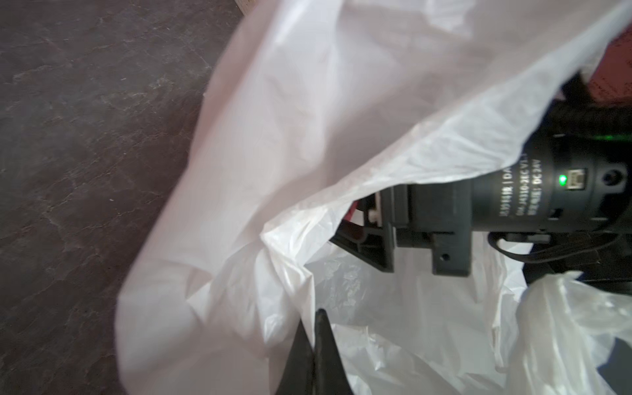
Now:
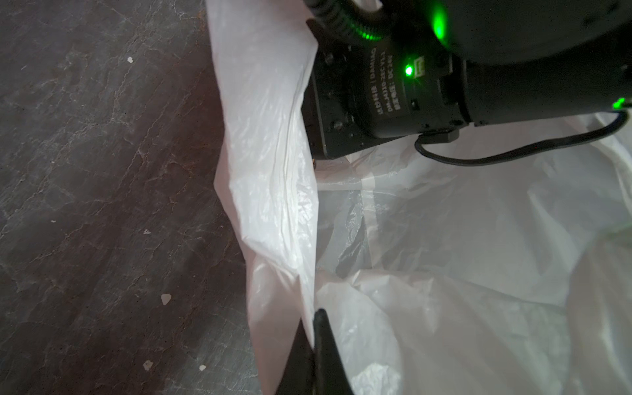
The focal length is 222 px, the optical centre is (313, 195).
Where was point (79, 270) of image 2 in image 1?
[121, 245]
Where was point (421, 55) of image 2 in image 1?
moved
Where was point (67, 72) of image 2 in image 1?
[155, 91]
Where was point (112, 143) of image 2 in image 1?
[175, 151]
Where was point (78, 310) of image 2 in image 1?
[110, 281]
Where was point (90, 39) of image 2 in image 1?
[179, 73]
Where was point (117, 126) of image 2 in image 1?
[182, 139]
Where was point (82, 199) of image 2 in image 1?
[140, 188]
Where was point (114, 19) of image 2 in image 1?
[200, 64]
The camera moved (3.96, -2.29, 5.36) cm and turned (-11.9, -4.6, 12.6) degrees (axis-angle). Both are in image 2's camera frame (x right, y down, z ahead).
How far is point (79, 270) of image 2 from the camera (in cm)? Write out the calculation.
Match in image 1: (121, 245)
Lens distortion: small
Without the rotation = (121, 245) rotated by (11.9, 4.6, -12.6) degrees = (166, 231)
Shift in x = 166 − 79 = 87 px
Pixels from centre = 166 − 313 = -147 px
Depth = (focal length × move right − pixels from centre × move ahead) / shift = (222 × 3.96 − (-147) × 5.36) / 87 = (879.12 − (-787.92)) / 87 = 1667.04 / 87 = 19.2 cm
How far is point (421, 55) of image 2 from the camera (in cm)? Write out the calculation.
Match in image 1: it moved, so can't triangulate
Depth by eye ≈ 9.4 cm
